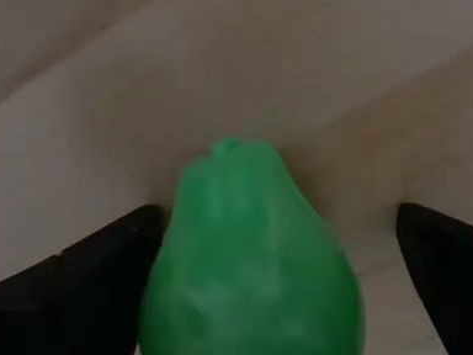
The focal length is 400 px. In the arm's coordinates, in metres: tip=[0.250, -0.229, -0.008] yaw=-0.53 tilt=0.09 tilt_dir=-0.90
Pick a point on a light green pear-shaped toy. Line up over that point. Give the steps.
Light green pear-shaped toy: at (249, 270)
Going straight down, the gripper lands at: (282, 226)
Error right in the picture ≈ -0.012 m
Error up in the picture ≈ 0.011 m, ignoring height (the point only appears below the landing spot because of the viewpoint)
Picture right, in the arm's axes = (cos(yaw), sin(yaw)) = (cos(-0.53), sin(-0.53)) = (0.863, -0.506)
Picture up, in the arm's axes = (-sin(yaw), cos(yaw)) = (0.506, 0.863)
Move = error right × picture right + error up × picture up = -0.012 × (0.863, -0.506) + 0.011 × (0.506, 0.863) = (-0.005, 0.016) m
Goal = tip + move = (0.250, -0.229) + (-0.005, 0.016) = (0.245, -0.213) m
Distance to move = √((-0.005)² + 0.016²) = 0.017 m
Lined up before moving (within 0.02 m)? 0.017 < 0.02, so yes
